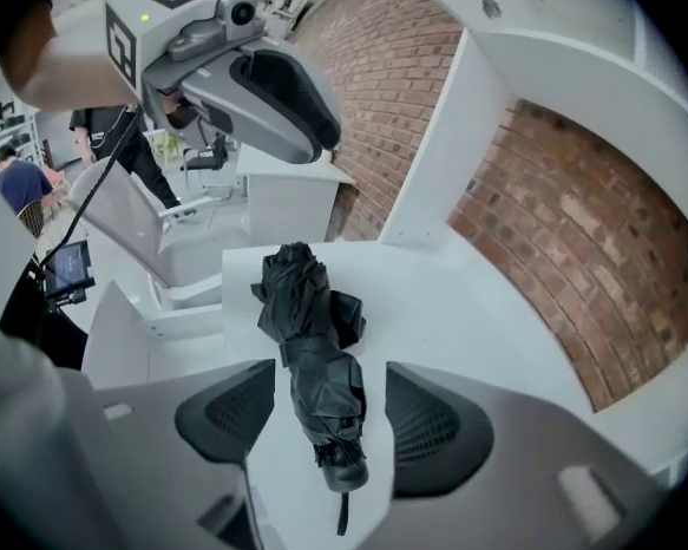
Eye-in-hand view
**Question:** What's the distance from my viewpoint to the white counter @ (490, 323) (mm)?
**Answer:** 354 mm.

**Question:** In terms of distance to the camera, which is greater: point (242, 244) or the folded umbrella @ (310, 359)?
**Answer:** Point (242, 244).

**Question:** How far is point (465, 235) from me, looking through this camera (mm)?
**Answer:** 527 mm.

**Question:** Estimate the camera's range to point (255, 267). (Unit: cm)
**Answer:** 29.2 cm.

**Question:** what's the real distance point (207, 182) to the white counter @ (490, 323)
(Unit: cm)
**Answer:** 321.0 cm.

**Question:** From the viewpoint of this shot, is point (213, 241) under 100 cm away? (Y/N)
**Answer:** Y.

